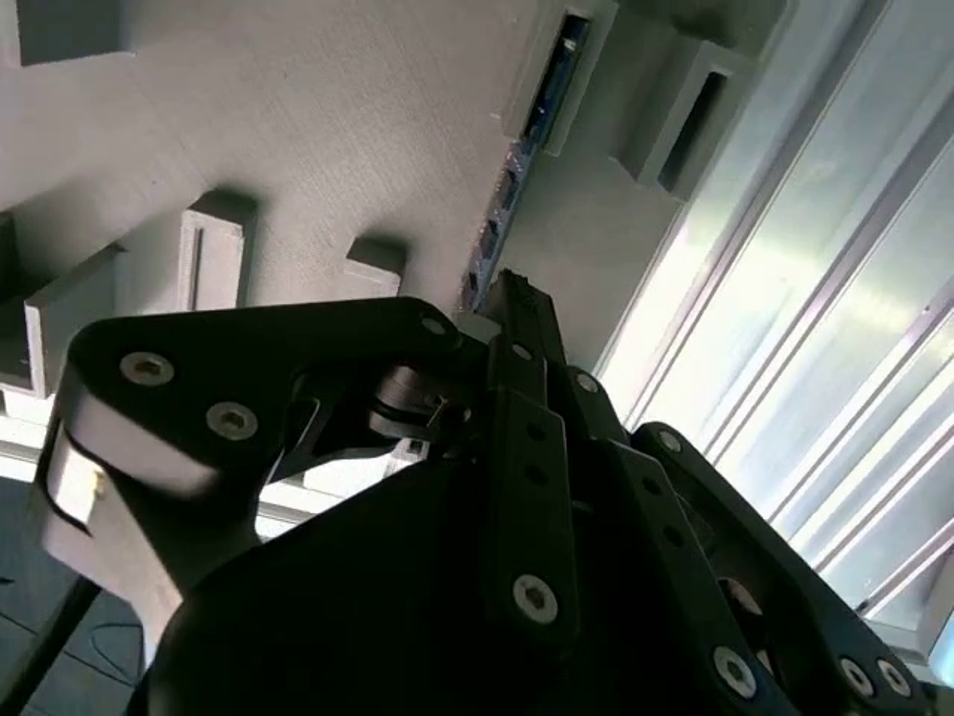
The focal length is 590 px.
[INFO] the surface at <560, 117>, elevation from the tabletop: 2.7 centimeters.
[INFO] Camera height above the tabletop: 17.4 centimeters.
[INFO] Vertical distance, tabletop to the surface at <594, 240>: 0.0 centimeters.
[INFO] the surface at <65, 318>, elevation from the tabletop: 2.7 centimeters.
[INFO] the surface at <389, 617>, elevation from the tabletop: 13.5 centimeters.
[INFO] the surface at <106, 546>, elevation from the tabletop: 12.3 centimeters.
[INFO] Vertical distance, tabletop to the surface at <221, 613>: 13.9 centimeters.
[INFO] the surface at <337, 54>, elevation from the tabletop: 0.0 centimeters.
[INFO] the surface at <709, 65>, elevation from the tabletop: 2.7 centimeters.
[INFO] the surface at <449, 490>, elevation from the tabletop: 11.2 centimeters.
